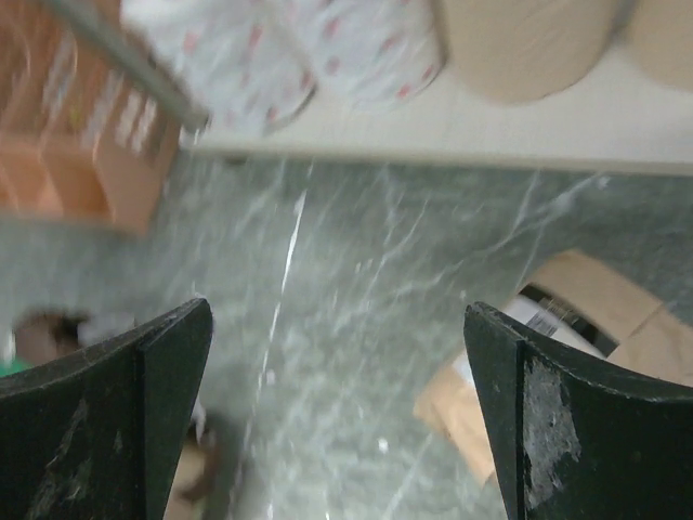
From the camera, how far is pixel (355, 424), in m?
Approx. 0.335 m.
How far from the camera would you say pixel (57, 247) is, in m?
Approx. 0.512 m.
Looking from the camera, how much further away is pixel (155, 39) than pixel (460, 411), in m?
Approx. 0.063 m.
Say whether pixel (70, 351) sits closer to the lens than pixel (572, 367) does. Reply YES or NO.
NO.
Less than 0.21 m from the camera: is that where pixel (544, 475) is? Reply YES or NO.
YES.
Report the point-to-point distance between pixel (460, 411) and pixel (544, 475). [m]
Approx. 0.143 m.
